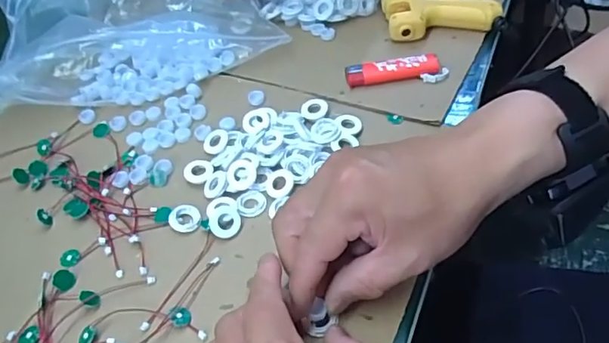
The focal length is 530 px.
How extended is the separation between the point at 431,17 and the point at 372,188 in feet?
0.927

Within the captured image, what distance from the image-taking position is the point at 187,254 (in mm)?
376

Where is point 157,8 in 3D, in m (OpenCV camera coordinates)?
(-0.161, -0.179, 0.584)

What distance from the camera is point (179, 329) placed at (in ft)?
1.111

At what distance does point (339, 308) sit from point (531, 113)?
0.537ft

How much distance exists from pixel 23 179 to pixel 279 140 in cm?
21.4

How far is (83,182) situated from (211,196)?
10.8cm

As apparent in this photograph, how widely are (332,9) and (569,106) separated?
0.912 feet

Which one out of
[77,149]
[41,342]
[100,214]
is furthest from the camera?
[77,149]

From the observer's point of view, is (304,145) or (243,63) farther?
(243,63)

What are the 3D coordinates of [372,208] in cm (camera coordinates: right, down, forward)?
(3.6, 2.0, 28.5)

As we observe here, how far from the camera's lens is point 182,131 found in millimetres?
457

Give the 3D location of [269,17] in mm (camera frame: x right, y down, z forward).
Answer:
(-36, -158, 546)

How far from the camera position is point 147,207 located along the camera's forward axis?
406mm

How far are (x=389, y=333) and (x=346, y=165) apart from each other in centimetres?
11.1

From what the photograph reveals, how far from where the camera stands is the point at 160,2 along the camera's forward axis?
585 mm

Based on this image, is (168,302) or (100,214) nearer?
(168,302)

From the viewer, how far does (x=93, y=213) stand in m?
0.406

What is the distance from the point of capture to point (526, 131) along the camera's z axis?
0.308 metres

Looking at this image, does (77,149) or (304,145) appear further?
(77,149)

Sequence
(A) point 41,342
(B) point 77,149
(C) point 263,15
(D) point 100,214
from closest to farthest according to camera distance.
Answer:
(A) point 41,342 < (D) point 100,214 < (B) point 77,149 < (C) point 263,15

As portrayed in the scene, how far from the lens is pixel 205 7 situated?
562mm

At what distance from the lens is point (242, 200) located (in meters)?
0.402
